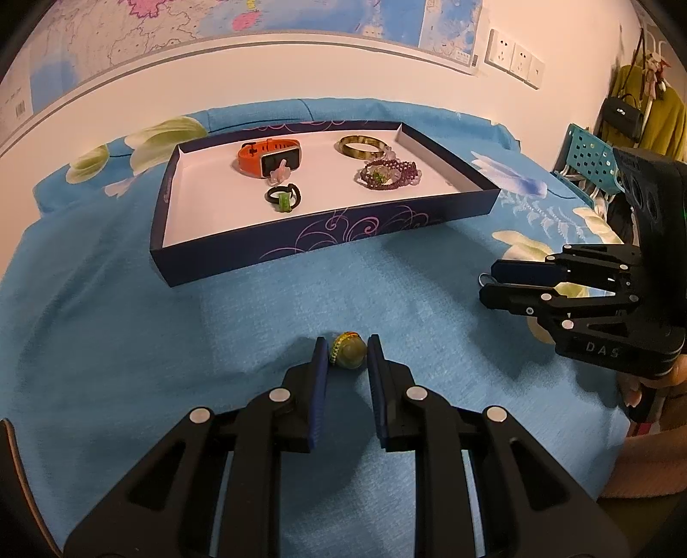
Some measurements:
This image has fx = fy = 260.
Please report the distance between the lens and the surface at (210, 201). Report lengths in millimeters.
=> 199
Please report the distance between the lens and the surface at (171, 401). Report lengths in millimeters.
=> 98
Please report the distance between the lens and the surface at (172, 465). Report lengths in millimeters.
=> 46
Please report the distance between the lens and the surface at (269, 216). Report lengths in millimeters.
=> 194
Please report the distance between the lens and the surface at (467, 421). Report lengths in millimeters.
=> 69
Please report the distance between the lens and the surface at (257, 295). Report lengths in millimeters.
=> 148
